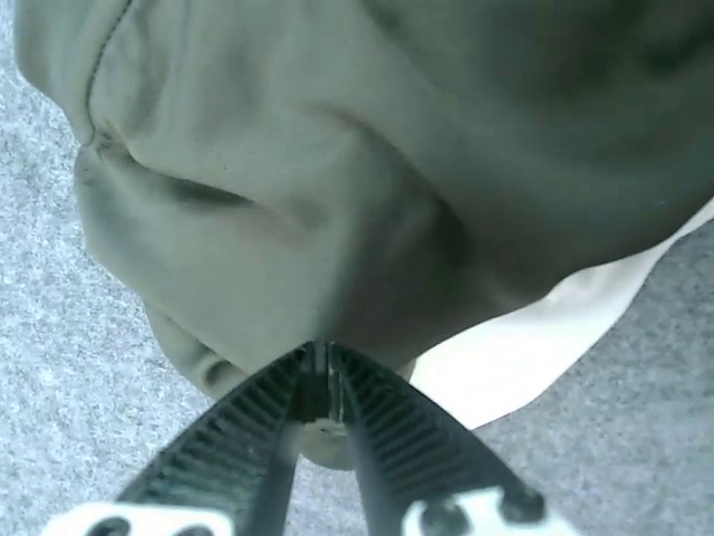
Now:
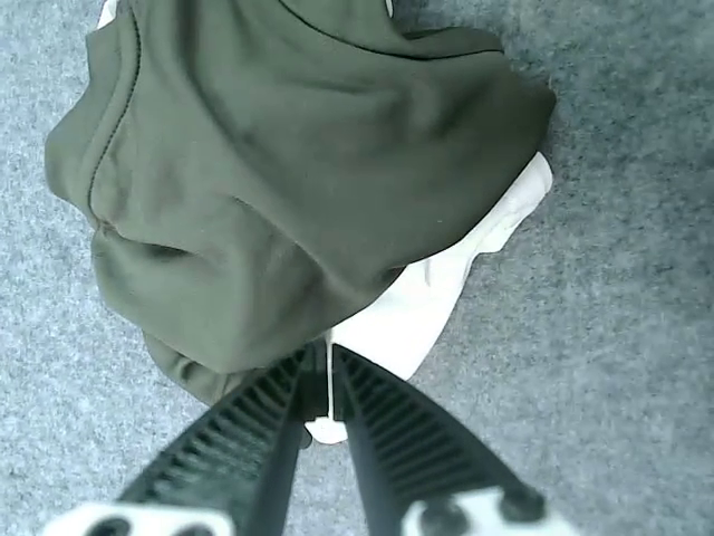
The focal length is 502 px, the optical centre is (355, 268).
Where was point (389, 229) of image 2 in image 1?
[589, 204]
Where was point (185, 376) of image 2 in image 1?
[211, 379]
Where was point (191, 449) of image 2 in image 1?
on the gripper
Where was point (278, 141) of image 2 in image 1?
[437, 29]
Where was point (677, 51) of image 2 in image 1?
out of view
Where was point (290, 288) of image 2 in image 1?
[414, 279]
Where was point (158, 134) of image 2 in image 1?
out of view
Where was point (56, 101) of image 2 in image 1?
out of view
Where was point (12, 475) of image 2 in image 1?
out of view
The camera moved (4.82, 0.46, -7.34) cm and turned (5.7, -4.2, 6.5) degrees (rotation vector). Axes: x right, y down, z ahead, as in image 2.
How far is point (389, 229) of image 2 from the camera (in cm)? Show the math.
Match in image 1: (589, 204)
Lens distortion: small
Corrected for the turn = (589, 204) rotated by (-5.7, 4.2, -6.5) degrees = (626, 224)
Parallax in x = 626 - 389 = 237 px
Pixels from centre = 626 - 355 = 271 px
Depth = (focal length * move right - pixels from centre * move ahead) / parallax = (502 * 4.82 - 271 * (-7.34)) / 237 = (2419.64 - (-1989.14)) / 237 = 4408.78 / 237 = 18.6 cm
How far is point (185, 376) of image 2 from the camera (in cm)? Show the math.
Match in image 1: (211, 379)
Lens distortion: small
Corrected for the turn = (211, 379) rotated by (-5.7, 4.2, -6.5) degrees = (263, 444)
Parallax in x = 263 - 185 = 78 px
Pixels from centre = 263 - 355 = -92 px
Depth = (focal length * move right - pixels from centre * move ahead) / parallax = (502 * 4.82 - (-92) * (-7.34)) / 78 = (2419.64 - 675.28) / 78 = 1744.36 / 78 = 22.4 cm
